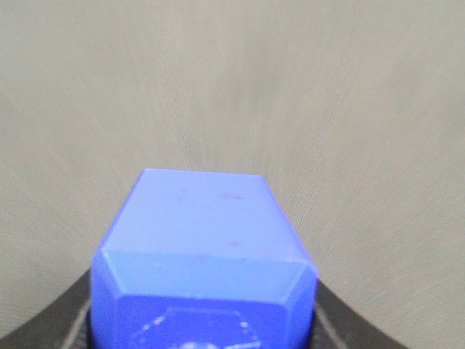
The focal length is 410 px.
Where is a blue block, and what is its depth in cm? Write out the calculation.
Location: (201, 264)
Endpoints: (91, 283), (315, 283)
Apparent size = 315 - 91 = 224 px
Actual size ≈ 4.8 cm
Distance from the camera = focal length × actual size / apparent size = 410 × 4.8 / 224 = 8.8 cm
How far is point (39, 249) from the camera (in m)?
0.28
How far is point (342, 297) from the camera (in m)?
0.27
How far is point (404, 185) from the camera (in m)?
0.29
